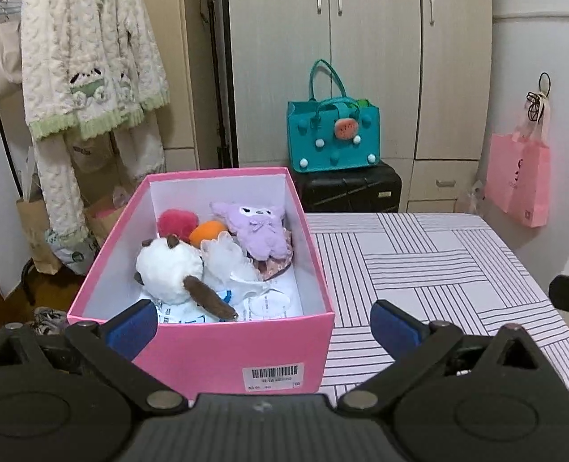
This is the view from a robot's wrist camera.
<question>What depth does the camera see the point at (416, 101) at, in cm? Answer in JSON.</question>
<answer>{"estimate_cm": 109.2}</answer>
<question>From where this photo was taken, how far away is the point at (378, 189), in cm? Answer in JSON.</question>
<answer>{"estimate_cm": 102.1}</answer>
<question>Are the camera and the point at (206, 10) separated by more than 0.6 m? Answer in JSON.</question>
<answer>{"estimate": true}</answer>
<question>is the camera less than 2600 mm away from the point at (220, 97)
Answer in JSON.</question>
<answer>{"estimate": true}</answer>
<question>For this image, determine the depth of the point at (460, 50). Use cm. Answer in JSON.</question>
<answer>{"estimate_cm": 98.9}</answer>
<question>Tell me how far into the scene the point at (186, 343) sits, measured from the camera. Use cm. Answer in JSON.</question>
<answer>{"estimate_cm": 21.7}</answer>
